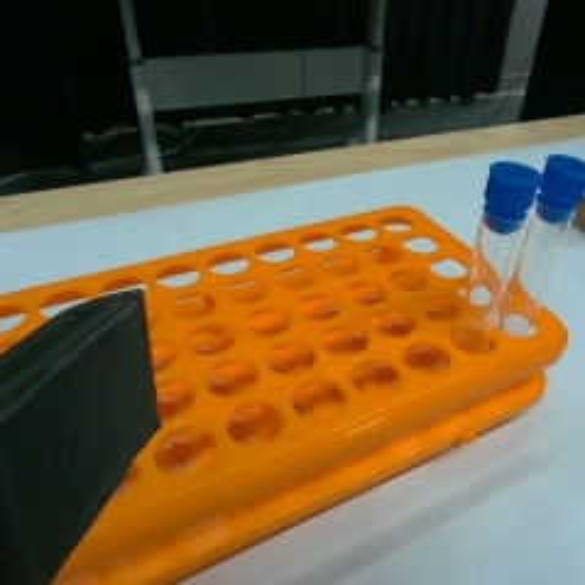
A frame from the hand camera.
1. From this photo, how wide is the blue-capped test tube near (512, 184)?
1.4 cm
